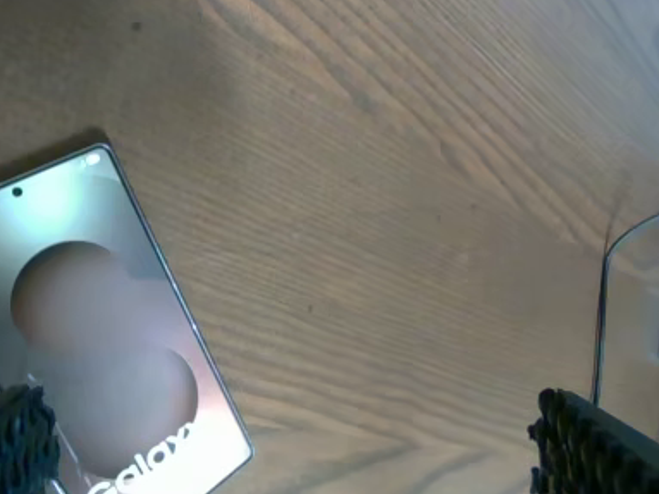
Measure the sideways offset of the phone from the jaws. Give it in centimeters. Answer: Left: 10.0 centimeters.
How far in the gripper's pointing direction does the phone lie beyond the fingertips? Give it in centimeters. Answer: 11.0 centimeters.
